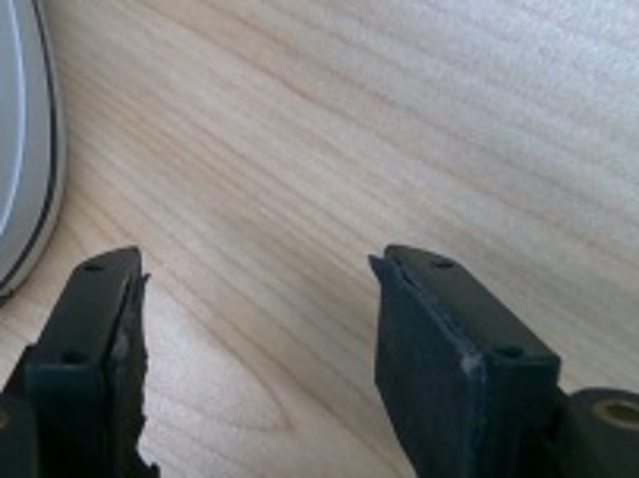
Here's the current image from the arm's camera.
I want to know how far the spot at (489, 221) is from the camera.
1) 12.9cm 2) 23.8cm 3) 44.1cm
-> 1) 12.9cm
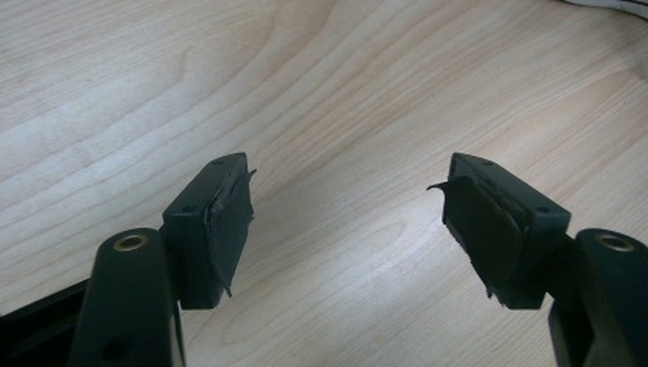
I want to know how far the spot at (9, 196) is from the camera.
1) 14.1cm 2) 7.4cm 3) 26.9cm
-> 1) 14.1cm
